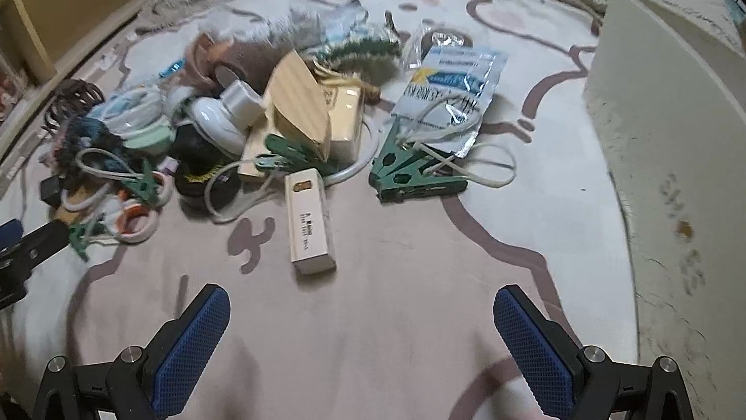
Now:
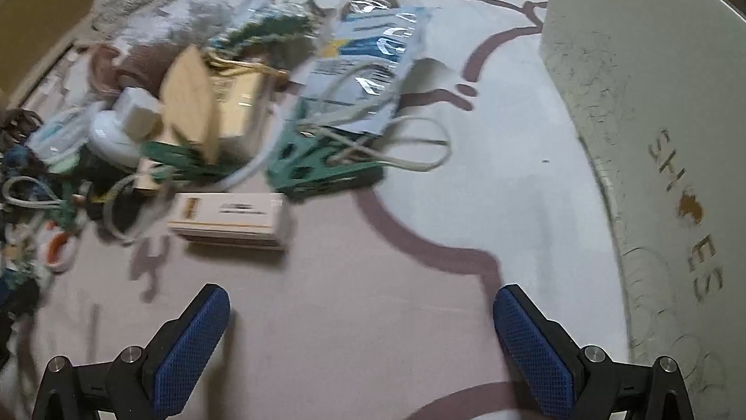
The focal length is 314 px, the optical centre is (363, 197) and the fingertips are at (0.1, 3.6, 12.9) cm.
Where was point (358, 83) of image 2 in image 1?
[447, 111]
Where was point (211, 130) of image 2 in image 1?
[327, 133]
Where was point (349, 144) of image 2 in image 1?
[441, 160]
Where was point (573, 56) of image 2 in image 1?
[611, 105]
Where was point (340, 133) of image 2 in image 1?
[433, 150]
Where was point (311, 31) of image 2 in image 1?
[399, 55]
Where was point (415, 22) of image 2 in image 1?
[492, 64]
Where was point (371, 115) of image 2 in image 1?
[457, 139]
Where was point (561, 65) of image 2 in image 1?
[600, 111]
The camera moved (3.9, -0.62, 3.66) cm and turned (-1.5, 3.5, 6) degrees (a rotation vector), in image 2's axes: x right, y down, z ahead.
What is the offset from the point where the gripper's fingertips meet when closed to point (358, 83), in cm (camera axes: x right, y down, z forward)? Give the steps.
In image 1: (447, 111)
Lens distortion: small
Without the rotation = (447, 111) rotated by (1.5, -3.5, -6) degrees = (418, 96)
Parallax in x = 418 - 358 = 60 px
Pixels from centre = 418 - 363 = 55 px
Depth = (focal length * move right - pixels from centre * move ahead) / parallax = (314 * 3.9 - 55 * 3.66) / 60 = (1224.6 - 201.3) / 60 = 1023.3 / 60 = 17.1 cm
Right of the camera ≈ -0.3 cm
Down from the camera ≈ -6.4 cm
Offset = (right, down, depth) - fingertips = (-0.3, -6.4, 17.1) - (0.1, 3.6, 12.9) = (-0.4, -10.0, 4.2) cm
Between the fingers? no
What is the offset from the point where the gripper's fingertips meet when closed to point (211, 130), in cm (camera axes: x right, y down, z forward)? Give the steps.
In image 1: (327, 133)
Lens distortion: too large to triangulate
Estimated depth ≈ 13.7 cm
Right of the camera ≈ -7.4 cm
Down from the camera ≈ -3.2 cm
Offset = (right, down, depth) - fingertips = (-7.4, -3.2, 13.7) - (0.1, 3.6, 12.9) = (-7.5, -6.8, 0.8) cm
Between the fingers? no
